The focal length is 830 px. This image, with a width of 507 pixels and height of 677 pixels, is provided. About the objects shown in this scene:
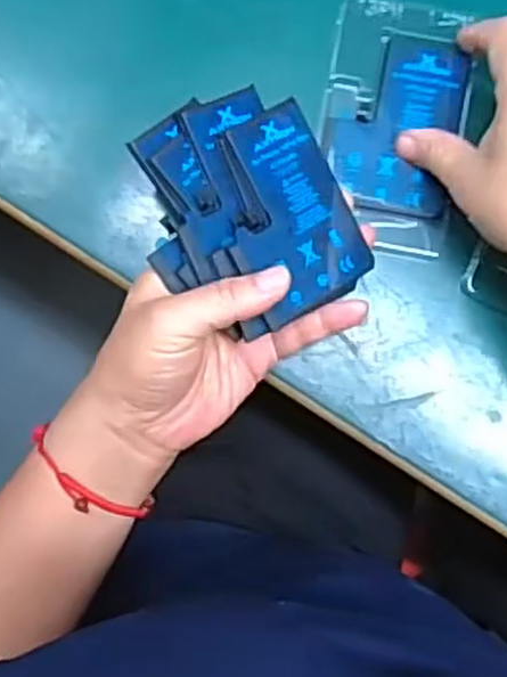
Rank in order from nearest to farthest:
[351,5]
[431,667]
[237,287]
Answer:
[431,667] → [237,287] → [351,5]

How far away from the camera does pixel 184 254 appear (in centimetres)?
37.1

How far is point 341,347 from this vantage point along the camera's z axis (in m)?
0.421

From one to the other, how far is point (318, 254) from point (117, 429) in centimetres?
12.2

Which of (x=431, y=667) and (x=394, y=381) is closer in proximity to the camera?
(x=431, y=667)

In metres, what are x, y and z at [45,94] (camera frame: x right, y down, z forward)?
(-0.110, -0.129, 0.423)

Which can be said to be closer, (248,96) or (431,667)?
(431,667)

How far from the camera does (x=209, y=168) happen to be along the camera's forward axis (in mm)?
371

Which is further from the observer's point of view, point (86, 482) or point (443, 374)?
point (443, 374)

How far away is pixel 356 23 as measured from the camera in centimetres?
41.8

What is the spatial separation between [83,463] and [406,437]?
0.162 m

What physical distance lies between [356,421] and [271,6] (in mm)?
221

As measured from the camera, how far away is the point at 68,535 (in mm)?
383

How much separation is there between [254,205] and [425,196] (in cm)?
9.9

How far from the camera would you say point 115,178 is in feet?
1.371

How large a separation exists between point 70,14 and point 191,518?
0.304 meters

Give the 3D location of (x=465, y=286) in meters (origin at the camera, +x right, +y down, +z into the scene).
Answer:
(0.107, -0.027, 0.420)

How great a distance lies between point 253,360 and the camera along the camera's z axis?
398mm

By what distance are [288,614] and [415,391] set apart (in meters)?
0.143

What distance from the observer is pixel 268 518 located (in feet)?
1.832

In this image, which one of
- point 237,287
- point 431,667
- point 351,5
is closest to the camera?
point 431,667

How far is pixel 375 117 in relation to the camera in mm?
423

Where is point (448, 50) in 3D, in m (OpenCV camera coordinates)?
(0.100, -0.149, 0.421)
